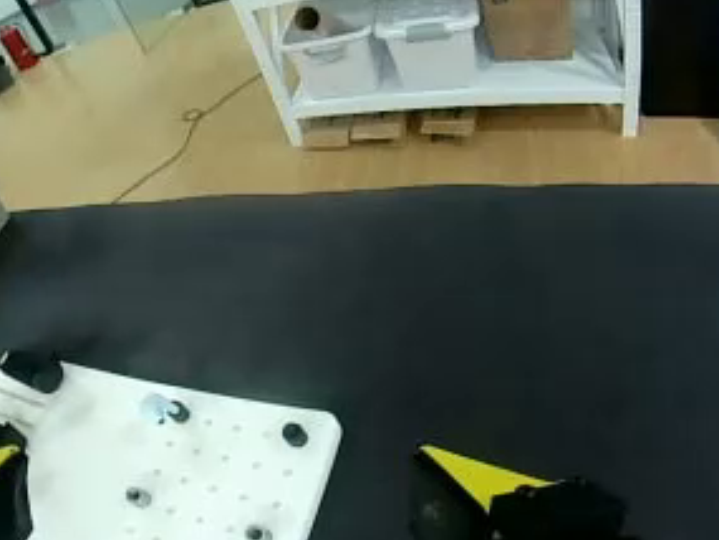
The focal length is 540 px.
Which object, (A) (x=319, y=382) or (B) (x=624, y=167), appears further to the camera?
(B) (x=624, y=167)

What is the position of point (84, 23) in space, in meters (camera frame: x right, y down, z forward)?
(-2.099, -2.009, 3.526)

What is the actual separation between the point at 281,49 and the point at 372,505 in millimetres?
1530

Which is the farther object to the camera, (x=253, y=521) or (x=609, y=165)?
(x=609, y=165)

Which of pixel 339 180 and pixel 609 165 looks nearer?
pixel 609 165

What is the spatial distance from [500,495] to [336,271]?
0.968 ft

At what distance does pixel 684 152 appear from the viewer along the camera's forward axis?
1.402m

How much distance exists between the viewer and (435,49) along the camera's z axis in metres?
1.472

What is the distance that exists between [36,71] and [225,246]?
165.88 inches

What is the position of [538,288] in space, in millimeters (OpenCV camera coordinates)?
(115, 12, 327)

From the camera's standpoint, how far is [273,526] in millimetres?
255

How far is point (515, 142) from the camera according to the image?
1600mm

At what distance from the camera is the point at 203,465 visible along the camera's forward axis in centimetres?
28.6

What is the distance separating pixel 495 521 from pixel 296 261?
325mm

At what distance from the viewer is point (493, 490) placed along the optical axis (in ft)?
0.294

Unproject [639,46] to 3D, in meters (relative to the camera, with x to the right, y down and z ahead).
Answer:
(0.837, -0.617, 1.285)

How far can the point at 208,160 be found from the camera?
193.4 cm

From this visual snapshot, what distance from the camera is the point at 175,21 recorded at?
322.2 cm

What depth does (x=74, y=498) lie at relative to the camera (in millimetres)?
280

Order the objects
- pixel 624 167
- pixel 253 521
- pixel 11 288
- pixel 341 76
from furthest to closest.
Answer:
pixel 341 76 > pixel 624 167 > pixel 11 288 > pixel 253 521

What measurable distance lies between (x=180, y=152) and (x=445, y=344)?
192.8 centimetres

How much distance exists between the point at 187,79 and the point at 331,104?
3.883 ft

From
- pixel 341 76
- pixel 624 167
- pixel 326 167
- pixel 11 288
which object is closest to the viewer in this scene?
pixel 11 288
